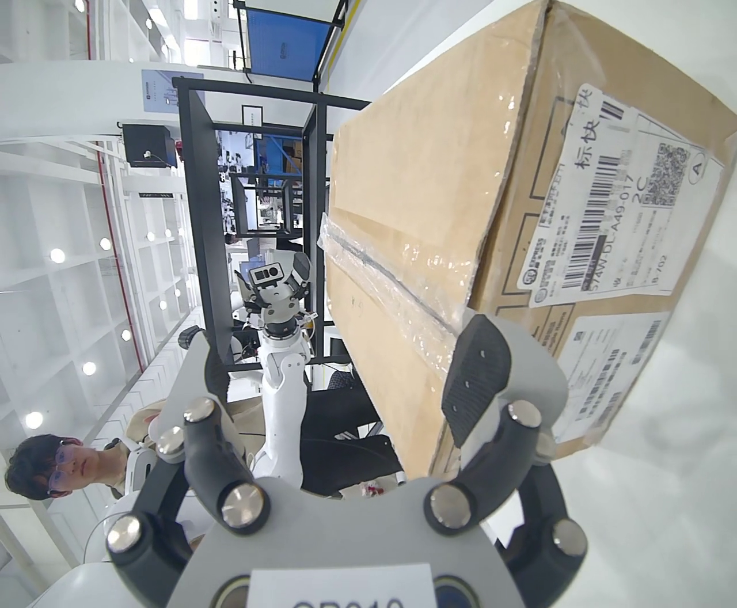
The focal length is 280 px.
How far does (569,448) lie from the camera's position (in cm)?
19.6

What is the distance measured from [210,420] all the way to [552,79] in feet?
0.480

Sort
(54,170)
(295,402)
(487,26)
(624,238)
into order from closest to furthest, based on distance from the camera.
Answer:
(487,26) → (624,238) → (295,402) → (54,170)

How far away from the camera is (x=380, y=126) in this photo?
0.200 m

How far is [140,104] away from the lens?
109.37 inches

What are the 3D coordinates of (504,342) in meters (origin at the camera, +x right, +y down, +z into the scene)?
(0.045, 0.012, 0.084)

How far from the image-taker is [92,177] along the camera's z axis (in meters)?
3.966

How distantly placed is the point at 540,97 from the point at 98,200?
235.36 inches

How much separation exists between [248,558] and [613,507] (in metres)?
0.300

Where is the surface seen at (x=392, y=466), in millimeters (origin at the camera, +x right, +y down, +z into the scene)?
(131, 594, 1015)

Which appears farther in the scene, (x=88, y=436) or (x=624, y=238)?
(x=88, y=436)

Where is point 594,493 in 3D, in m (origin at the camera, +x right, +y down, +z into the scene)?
(0.205, 0.161, 0.222)

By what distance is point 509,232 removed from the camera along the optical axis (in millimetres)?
103

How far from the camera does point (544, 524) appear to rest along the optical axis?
6.2cm

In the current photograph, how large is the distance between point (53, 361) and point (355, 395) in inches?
183.24

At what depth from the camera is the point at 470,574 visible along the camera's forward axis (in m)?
0.047

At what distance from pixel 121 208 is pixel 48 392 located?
274.3 centimetres

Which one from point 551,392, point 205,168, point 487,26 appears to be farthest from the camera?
point 205,168

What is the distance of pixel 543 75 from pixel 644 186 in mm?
75

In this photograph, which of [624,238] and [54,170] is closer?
[624,238]

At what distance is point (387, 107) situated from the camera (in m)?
0.188

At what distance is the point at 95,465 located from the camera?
81.7 cm

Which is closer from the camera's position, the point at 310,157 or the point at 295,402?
the point at 295,402
